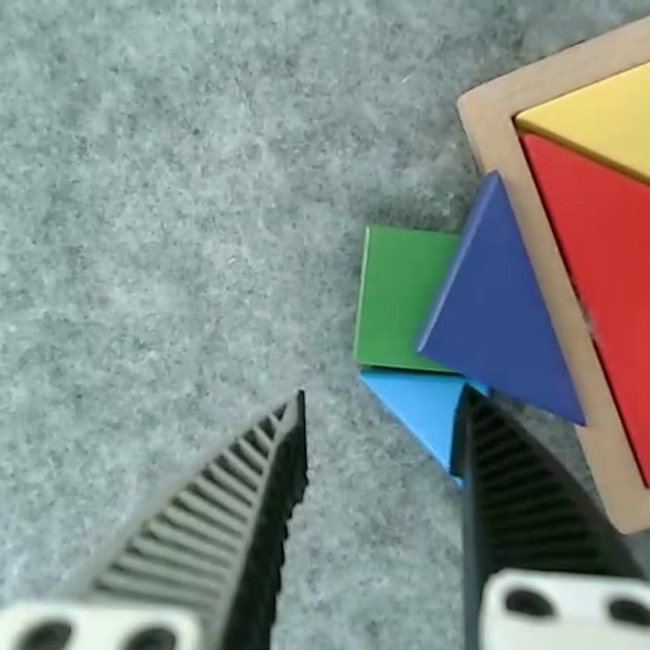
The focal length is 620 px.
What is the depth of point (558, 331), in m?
0.150
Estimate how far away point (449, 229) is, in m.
0.166
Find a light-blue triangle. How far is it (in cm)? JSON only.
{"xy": [423, 398], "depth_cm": 15.6}
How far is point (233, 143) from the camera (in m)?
0.171
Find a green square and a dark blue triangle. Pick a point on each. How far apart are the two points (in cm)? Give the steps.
Green square: pixel (405, 265), depth: about 15.4 cm
Dark blue triangle: pixel (489, 330), depth: about 14.7 cm
Gap in the image plane: about 2.5 cm
Depth gap = 15.4 - 14.7 = 0.7 cm
Total distance = sqrt(gap in the image plane^2 + depth gap^2) = sqrt(2.5^2 + 0.7^2) = 2.6 cm
